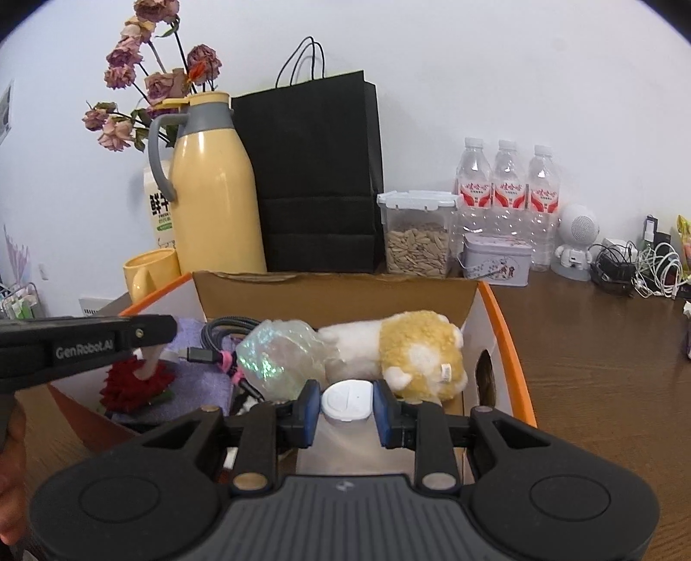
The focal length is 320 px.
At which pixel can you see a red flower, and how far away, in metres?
(134, 382), 0.184 metres

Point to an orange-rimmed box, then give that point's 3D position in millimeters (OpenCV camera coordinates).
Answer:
(501, 319), at (109, 6, 209)

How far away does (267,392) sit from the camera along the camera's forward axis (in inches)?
8.03

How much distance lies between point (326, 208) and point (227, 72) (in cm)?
41.6

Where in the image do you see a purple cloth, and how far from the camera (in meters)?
(198, 380), 0.223 meters

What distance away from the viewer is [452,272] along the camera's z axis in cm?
48.8

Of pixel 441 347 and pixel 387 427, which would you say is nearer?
pixel 387 427

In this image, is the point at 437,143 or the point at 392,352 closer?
the point at 392,352

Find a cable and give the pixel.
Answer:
(220, 332)

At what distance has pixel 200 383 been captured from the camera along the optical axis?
22.1 centimetres

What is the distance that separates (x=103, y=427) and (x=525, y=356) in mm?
358

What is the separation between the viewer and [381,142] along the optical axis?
0.528 m

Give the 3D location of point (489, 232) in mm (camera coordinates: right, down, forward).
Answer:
(240, -133, 493)

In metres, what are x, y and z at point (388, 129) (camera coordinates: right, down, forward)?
(0.077, -0.331, 0.513)

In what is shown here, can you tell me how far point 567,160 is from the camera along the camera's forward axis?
44.0cm

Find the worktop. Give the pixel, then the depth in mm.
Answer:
(604, 367), 250 mm

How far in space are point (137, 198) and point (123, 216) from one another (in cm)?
9.5

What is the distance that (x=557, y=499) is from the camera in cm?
4.3

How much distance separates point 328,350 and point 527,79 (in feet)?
1.918

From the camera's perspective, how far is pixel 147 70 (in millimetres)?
520

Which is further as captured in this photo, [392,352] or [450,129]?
[450,129]

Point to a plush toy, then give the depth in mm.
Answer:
(406, 350), 191 mm

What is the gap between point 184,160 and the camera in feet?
1.212
